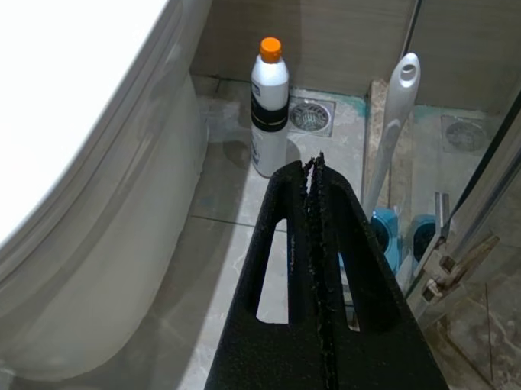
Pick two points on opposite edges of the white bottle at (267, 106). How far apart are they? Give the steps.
Actual size ≈ 6.0 cm
Endpoints: (251, 106), (288, 107)
Size in the image = √((288 − 251)² + (107 − 106)²) = 37 px
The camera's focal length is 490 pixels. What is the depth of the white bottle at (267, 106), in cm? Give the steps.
Depth = focal length × actual size / size in the image = 490 × 6.0 / 37 = 79.5 cm
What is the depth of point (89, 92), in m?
0.42
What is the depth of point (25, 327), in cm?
46.4
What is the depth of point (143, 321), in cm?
76.6
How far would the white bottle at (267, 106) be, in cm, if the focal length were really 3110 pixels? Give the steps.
Depth = focal length × actual size / size in the image = 3110 × 6.0 / 37 = 504.3 cm
